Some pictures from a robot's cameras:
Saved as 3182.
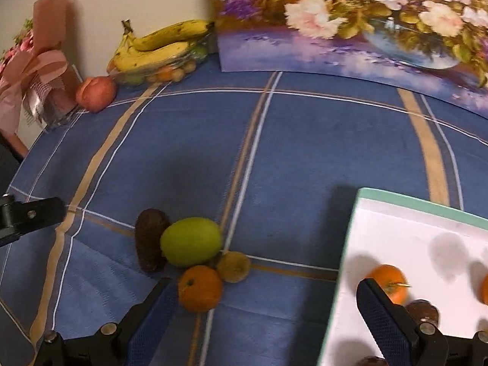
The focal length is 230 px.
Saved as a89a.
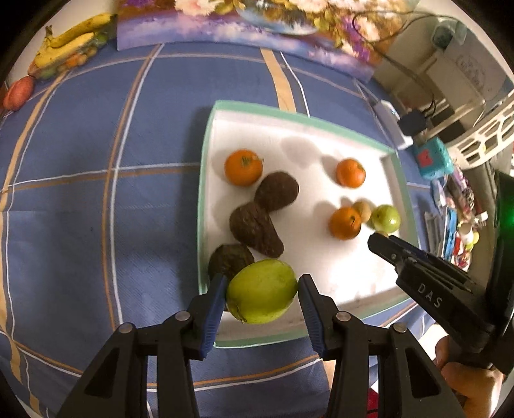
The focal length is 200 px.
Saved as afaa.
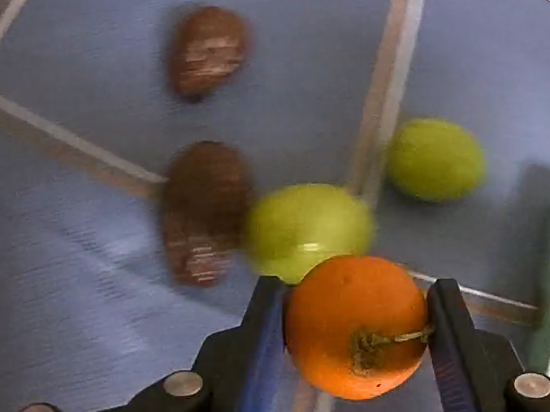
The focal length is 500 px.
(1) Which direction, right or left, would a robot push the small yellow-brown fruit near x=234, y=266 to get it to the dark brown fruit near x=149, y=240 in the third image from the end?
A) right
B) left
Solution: B)
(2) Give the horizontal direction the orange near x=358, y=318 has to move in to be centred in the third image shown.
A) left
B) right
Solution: A)
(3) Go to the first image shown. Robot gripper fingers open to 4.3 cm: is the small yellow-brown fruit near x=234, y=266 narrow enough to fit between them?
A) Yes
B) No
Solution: A)
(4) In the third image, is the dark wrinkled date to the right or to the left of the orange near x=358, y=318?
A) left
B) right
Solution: A)
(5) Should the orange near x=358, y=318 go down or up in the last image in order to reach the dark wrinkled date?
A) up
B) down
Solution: A)
